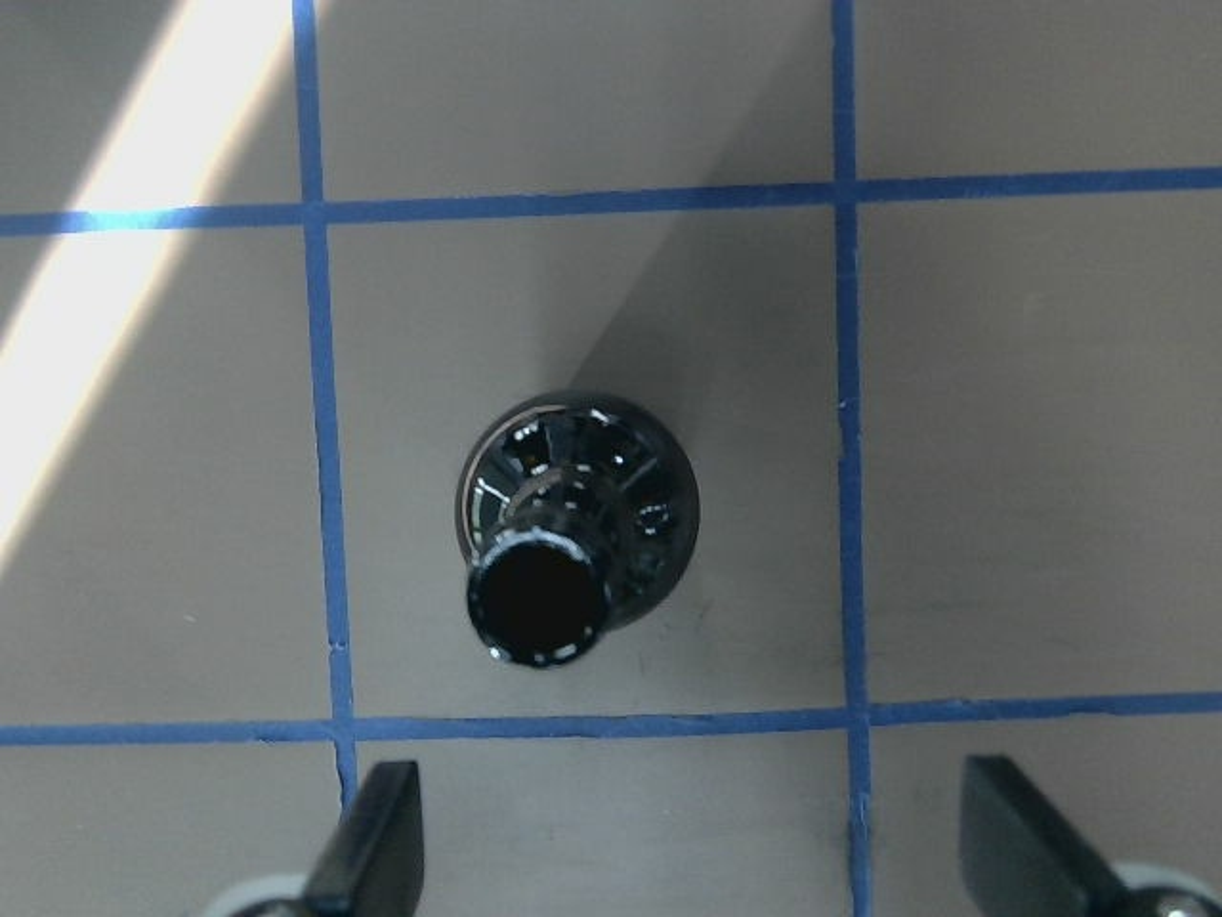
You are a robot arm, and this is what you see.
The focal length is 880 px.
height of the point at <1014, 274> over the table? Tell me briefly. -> It's 0.0 cm up.
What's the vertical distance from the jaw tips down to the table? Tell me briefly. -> The drop is 25.0 cm.
